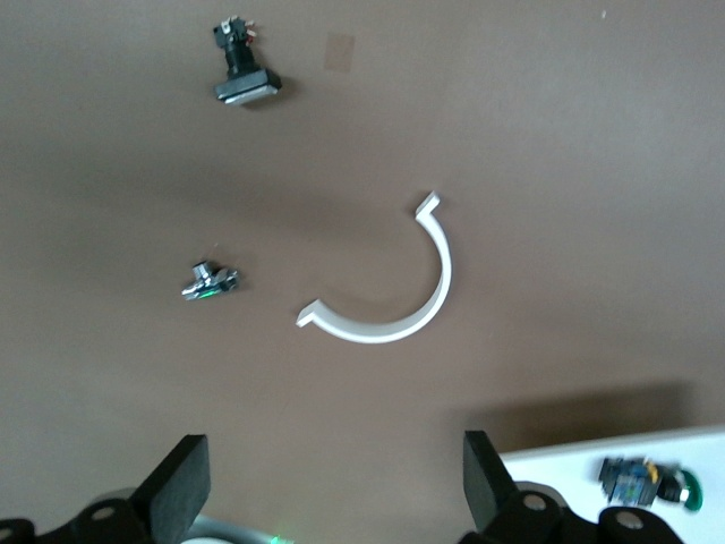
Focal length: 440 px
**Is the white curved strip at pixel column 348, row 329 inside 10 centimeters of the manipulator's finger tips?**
no

